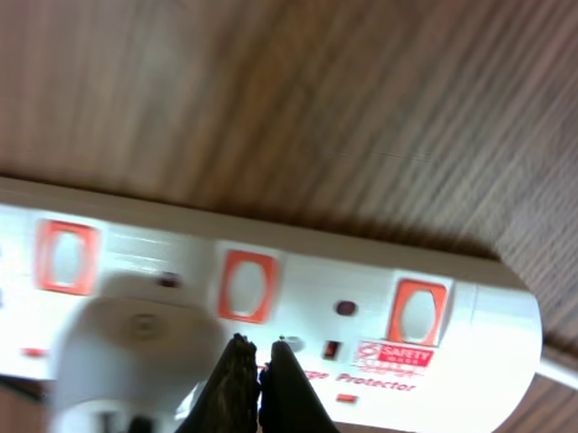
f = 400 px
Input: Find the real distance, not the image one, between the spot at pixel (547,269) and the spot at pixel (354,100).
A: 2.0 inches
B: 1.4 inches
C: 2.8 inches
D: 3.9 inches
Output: D
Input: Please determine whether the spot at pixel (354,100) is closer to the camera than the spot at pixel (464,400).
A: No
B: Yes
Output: B
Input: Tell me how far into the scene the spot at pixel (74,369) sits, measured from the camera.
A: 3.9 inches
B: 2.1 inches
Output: A
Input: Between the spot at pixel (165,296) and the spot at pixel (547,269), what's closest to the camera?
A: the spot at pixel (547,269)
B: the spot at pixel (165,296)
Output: B
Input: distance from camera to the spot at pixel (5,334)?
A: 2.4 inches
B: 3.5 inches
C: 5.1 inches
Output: C
